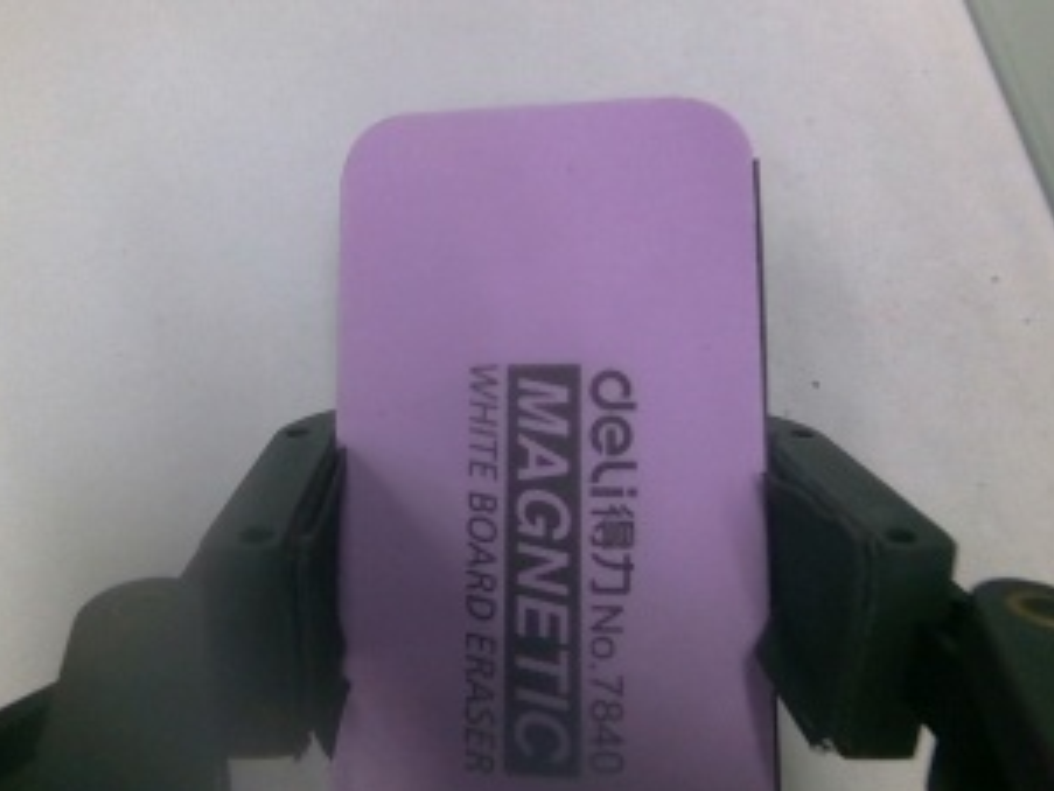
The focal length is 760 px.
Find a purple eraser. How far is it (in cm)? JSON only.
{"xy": [551, 551], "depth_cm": 7.6}
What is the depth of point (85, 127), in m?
0.14
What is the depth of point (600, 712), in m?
0.07
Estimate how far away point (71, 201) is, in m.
0.14
